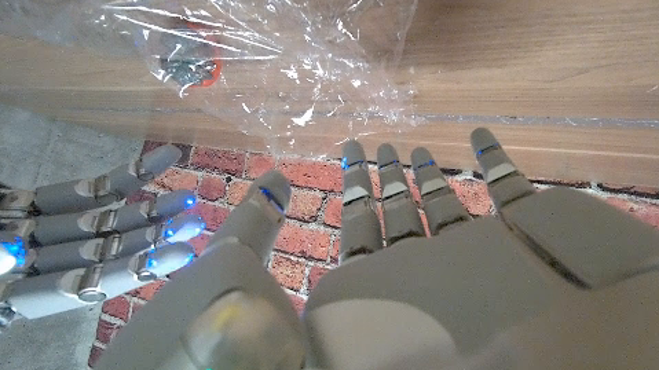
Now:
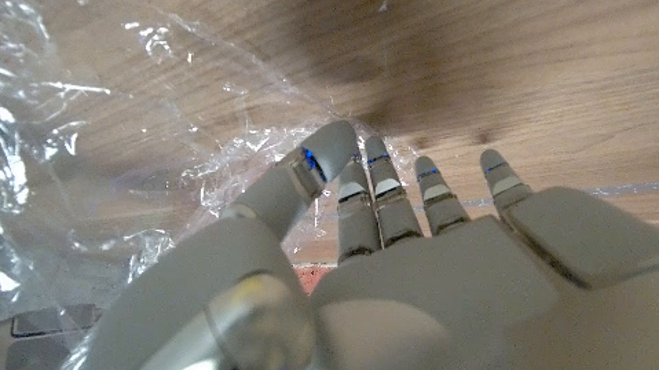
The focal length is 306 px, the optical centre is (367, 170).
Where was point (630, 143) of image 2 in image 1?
[602, 80]
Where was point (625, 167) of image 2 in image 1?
[594, 101]
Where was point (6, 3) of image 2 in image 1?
out of view
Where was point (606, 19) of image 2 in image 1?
out of view
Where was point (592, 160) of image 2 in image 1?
[565, 91]
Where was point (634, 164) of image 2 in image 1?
[603, 100]
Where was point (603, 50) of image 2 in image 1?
out of view
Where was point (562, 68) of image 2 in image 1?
out of view
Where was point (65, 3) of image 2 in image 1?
out of view
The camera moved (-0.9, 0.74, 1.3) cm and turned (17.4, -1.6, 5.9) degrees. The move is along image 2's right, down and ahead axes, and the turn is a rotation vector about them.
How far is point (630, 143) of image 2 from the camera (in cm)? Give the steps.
Match in image 1: (602, 80)
Lens distortion: small, but non-square pixels can throw off triangulation
Depth ≈ 19.5 cm
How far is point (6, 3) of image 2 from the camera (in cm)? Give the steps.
Match in image 1: out of view, so can't triangulate
Depth ≈ 12.0 cm
